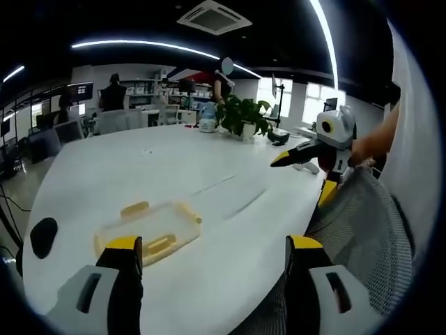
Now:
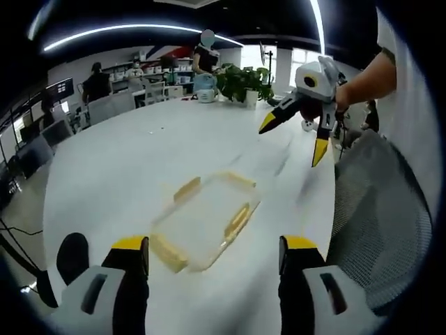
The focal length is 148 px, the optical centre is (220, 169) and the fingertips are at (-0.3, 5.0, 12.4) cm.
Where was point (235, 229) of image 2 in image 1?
[154, 254]
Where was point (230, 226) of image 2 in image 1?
[145, 249]
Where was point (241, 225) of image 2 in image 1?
[163, 252]
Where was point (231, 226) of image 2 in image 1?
[146, 250]
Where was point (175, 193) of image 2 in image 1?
[122, 210]
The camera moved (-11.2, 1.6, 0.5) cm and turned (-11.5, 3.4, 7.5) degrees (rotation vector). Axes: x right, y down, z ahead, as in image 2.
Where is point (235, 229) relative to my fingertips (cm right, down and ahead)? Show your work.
Same point in image 1: (154, 254)
Lens distortion: too large to triangulate
Depth by eye ≈ 18.6 cm
Right of the camera ≈ 2.1 cm
Down from the camera ≈ 8.1 cm
Offset = (right, down, depth) - fingertips = (2.1, 8.1, 18.6) - (-0.3, 5.0, 12.4) = (2.4, 3.1, 6.2) cm
Between the fingers? no
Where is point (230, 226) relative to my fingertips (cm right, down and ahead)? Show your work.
Same point in image 1: (145, 249)
Lens distortion: too large to triangulate
Depth by eye ≈ 17.6 cm
Right of the camera ≈ 1.3 cm
Down from the camera ≈ 7.2 cm
Offset = (right, down, depth) - fingertips = (1.3, 7.2, 17.6) - (-0.3, 5.0, 12.4) = (1.6, 2.2, 5.2) cm
Between the fingers? no
